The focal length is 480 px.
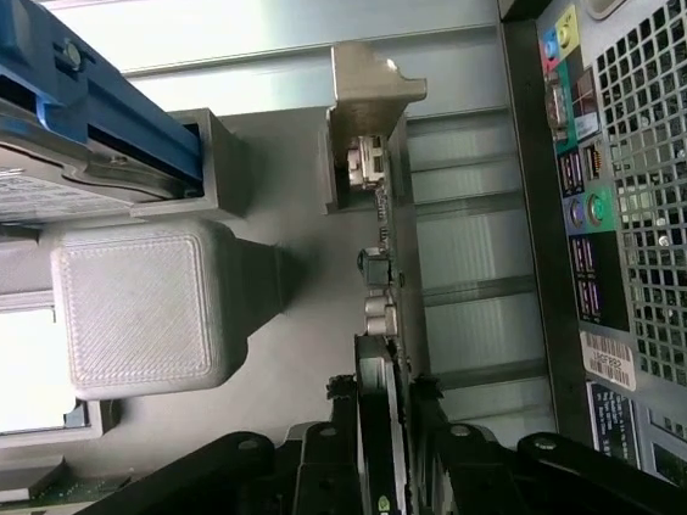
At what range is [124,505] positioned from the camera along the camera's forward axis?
79 millimetres

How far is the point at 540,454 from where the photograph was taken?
9.6 cm

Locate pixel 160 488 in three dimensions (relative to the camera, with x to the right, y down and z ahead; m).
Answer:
(-0.032, 0.040, 0.084)

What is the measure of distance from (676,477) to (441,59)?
0.657 feet

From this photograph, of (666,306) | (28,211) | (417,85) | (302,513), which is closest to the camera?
(302,513)

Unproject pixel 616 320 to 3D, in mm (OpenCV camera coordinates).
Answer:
(102, 24, 175)

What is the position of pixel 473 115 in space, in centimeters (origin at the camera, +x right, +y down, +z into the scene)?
(6.0, -6.6, 22.0)

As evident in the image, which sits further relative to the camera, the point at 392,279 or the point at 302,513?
the point at 392,279

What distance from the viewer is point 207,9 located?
0.22 metres

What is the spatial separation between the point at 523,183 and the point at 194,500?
177 millimetres

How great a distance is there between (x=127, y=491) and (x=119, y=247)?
4.2cm

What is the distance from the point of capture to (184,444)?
0.718 ft

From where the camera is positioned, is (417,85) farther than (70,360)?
Yes

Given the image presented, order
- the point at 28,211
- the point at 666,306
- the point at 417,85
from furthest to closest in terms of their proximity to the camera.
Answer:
the point at 28,211
the point at 666,306
the point at 417,85

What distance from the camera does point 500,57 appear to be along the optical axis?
216mm

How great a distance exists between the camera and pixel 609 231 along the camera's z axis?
171mm

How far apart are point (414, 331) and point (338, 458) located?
0.422ft

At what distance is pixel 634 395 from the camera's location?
0.555 feet

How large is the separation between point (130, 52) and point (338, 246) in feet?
0.44

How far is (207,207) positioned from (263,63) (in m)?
0.09

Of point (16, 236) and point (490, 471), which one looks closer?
point (490, 471)

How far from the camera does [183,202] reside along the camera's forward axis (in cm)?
17.9

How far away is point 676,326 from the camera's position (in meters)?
0.14
